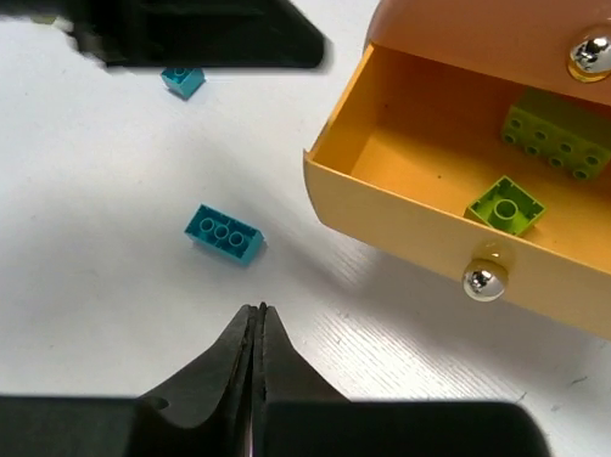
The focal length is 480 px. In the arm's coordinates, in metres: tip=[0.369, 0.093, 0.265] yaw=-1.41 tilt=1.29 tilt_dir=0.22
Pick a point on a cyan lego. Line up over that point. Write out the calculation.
Cyan lego: at (228, 236)
Going straight down, the gripper lands at: (328, 405)
Gap right in the image ≈ -0.081 m
Gap up in the image ≈ 0.142 m
Image right, in the arm's axes = (cos(yaw), sin(yaw)) = (cos(-1.41), sin(-1.41)) = (0.160, -0.987)
Image up, in the arm's axes = (-sin(yaw), cos(yaw)) = (0.987, 0.160)
Move = gap right · image right + gap up · image up = -0.081 · (0.160, -0.987) + 0.142 · (0.987, 0.160) = (0.127, 0.103) m
Goal = tip + move = (0.369, 0.093) + (0.127, 0.103) = (0.496, 0.196) m
Length of the move = √(0.127² + 0.103²) = 0.164 m
Already lined up (within 0.02 m)? 0.164 ≥ 0.02, so no
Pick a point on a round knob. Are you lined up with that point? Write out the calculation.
Round knob: at (486, 278)
Going straight down, the gripper lands at: (328, 405)
Gap right in the image ≈ 0.096 m
Gap up in the image ≈ 0.046 m
Image right, in the arm's axes = (cos(yaw), sin(yaw)) = (cos(-1.41), sin(-1.41)) = (0.160, -0.987)
Image up, in the arm's axes = (-sin(yaw), cos(yaw)) = (0.987, 0.160)
Move = gap right · image right + gap up · image up = 0.096 · (0.160, -0.987) + 0.046 · (0.987, 0.160) = (0.061, -0.087) m
Goal = tip + move = (0.369, 0.093) + (0.061, -0.087) = (0.430, 0.006) m
Length of the move = √(0.061² + (-0.087)²) = 0.106 m
Lined up (within 0.02 m)? 0.106 ≥ 0.02, so no
